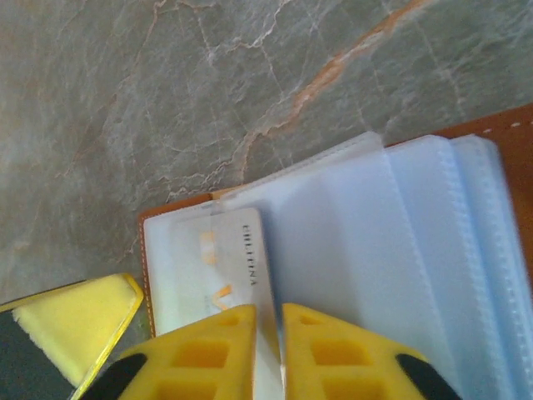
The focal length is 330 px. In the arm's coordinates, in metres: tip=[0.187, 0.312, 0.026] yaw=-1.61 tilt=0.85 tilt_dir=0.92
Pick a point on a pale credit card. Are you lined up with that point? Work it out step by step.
Pale credit card: pixel (221, 267)
Where the gripper would land, going straight down: (275, 317)
Error right in the image: about -0.025 m
Error up in the image: about 0.011 m
Image right, in the arm's axes = (cos(yaw), sin(yaw)) = (cos(-1.61), sin(-1.61)) = (-0.039, -0.999)
Image up, in the arm's axes = (-sin(yaw), cos(yaw)) = (0.999, -0.039)
Move = error right * image right + error up * image up = -0.025 * (-0.039, -0.999) + 0.011 * (0.999, -0.039) = (0.012, 0.025) m
New position = tip + move = (0.187, 0.312) + (0.012, 0.025) = (0.199, 0.337) m
Distance to move = sqrt(0.012^2 + 0.025^2) = 0.028 m
Lined up (within 0.02 m)? 0.028 >= 0.02, so no
